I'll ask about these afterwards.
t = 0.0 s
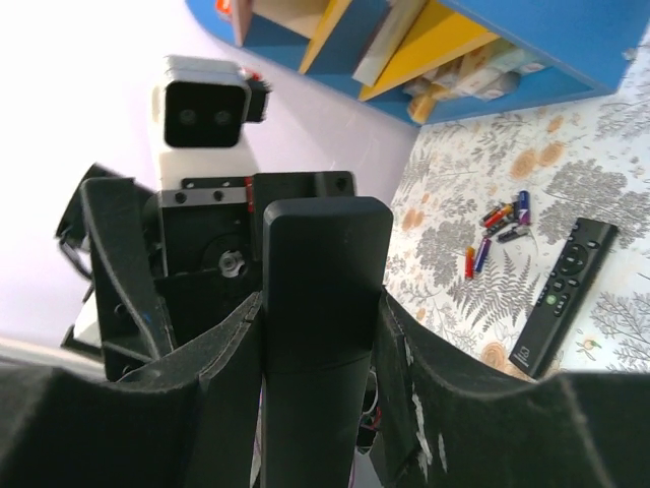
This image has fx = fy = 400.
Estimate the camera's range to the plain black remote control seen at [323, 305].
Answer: 12.6 centimeters.
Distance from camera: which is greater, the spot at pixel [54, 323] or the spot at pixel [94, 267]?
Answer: The spot at pixel [54, 323].
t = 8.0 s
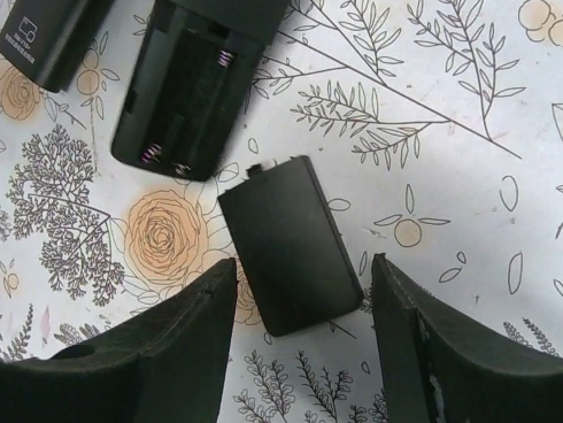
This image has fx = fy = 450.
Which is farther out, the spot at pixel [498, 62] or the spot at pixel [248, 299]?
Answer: The spot at pixel [248, 299].
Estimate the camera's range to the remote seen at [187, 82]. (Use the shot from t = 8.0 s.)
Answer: 15.1 centimeters.
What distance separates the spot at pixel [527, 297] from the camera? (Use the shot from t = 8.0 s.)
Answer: 13.3 centimeters.
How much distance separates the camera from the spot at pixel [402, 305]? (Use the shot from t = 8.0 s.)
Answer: 10.1 centimeters.
